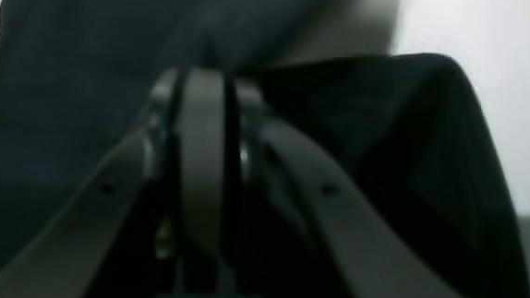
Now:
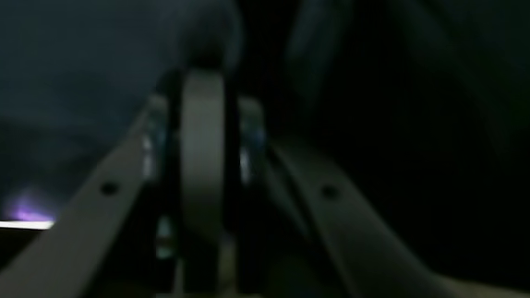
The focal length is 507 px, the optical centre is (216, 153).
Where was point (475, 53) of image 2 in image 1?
out of view
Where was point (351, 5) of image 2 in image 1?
out of view
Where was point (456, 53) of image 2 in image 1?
out of view
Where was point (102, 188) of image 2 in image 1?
on the gripper
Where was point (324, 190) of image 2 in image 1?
on the gripper
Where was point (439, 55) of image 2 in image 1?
out of view
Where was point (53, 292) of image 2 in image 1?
on the gripper
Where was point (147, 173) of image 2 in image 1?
on the gripper
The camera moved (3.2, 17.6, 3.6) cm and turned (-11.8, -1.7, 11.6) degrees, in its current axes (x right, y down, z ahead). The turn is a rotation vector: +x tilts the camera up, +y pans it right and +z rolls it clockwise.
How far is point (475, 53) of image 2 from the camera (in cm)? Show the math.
In image 1: out of view, so can't triangulate
Estimated depth ≈ 14.3 cm
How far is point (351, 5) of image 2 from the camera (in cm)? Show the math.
In image 1: out of view, so can't triangulate
Estimated depth ≈ 15.3 cm
